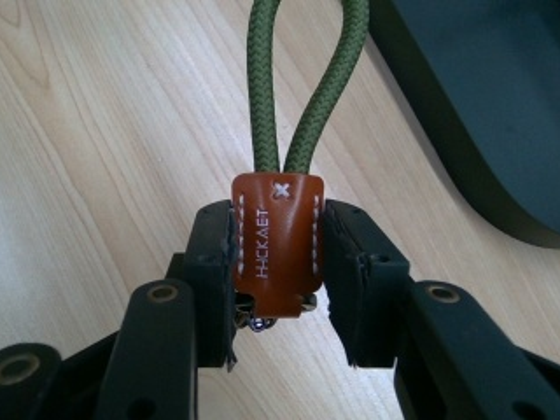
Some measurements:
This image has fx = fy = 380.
Of the surface at <65, 121> and the surface at <387, 98>, the lower depth value goes to the surface at <65, 121>.
The estimated depth of the surface at <511, 161> from the camera is 24cm.
distance from the surface at <387, 98> to the surface at <385, 377> is roughly 16cm
The z-distance from the camera to the surface at <210, 245> is 8cm.
Compared with the surface at <161, 287>, the surface at <385, 377> is farther from the lens by 13cm.
The surface at <307, 249> has a depth from the camera of 9cm.
distance from the surface at <161, 287> to the surface at <307, 249> is roughly 3cm
